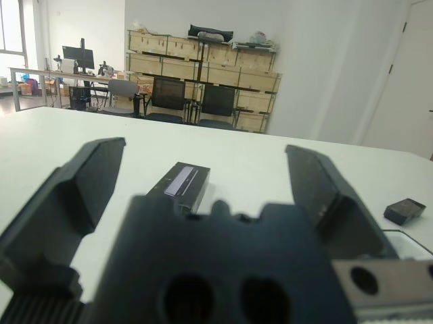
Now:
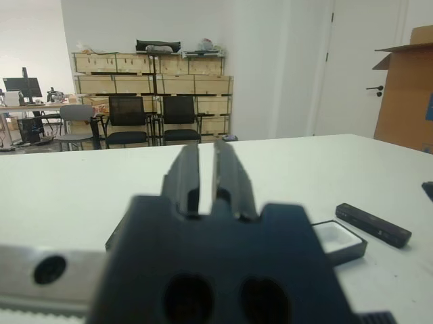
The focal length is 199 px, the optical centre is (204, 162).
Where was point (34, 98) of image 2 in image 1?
[87, 69]
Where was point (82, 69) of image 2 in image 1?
[134, 48]
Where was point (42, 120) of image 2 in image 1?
[91, 91]
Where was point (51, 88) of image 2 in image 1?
[104, 62]
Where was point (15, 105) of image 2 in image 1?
[69, 72]
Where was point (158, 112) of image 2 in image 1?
[197, 99]
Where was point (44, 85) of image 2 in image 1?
[98, 58]
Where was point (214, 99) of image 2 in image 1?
[256, 95]
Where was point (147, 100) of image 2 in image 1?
[189, 86]
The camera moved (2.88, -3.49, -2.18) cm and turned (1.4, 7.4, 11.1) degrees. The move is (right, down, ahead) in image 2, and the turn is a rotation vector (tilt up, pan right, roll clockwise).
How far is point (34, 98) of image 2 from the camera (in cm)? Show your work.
Same point in image 1: (87, 69)
Lens distortion: small
With the camera's turn undone = (87, 69) rotated by (-1.4, -7.4, -11.1) degrees = (34, 95)
Shift in y = 95 - 98 = -3 px, too small to triangulate
Depth ≈ 301.6 cm
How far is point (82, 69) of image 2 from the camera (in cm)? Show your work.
Same point in image 1: (134, 48)
Lens distortion: small
With the camera's turn undone = (134, 48) rotated by (-1.4, -7.4, -11.1) degrees = (83, 66)
Shift in y = 66 - 69 = -3 px, too small to triangulate
Depth ≈ 250.0 cm
